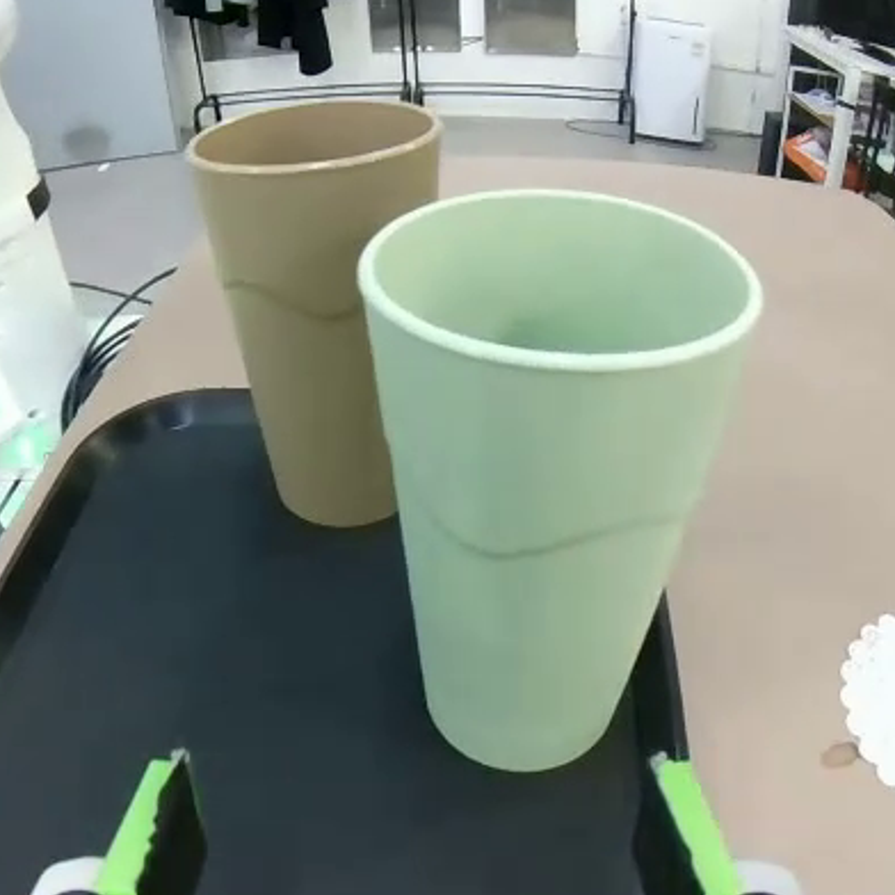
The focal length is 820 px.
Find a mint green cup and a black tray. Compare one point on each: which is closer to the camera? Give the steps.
Mint green cup: pixel (533, 560), depth: about 17.6 cm
Black tray: pixel (409, 893), depth: about 22.9 cm
Compare the depths: 17.6 < 22.9
Closer to the camera: mint green cup
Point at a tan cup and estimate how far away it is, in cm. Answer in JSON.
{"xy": [297, 183], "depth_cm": 22.4}
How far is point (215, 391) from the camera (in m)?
0.40
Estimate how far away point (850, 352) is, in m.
0.43
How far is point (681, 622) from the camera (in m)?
0.30
